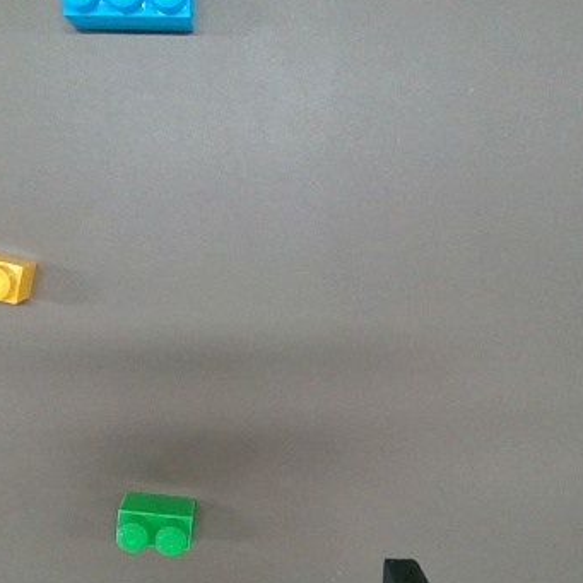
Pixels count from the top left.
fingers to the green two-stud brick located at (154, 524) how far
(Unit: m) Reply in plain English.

It measures 0.406 m.

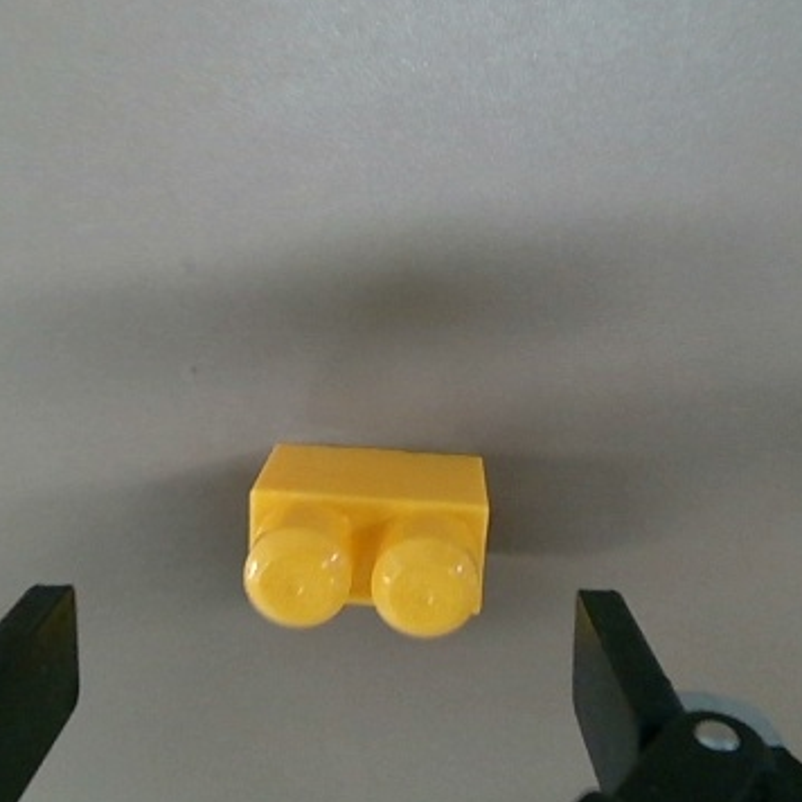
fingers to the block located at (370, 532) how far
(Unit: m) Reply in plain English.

It measures 0.070 m.

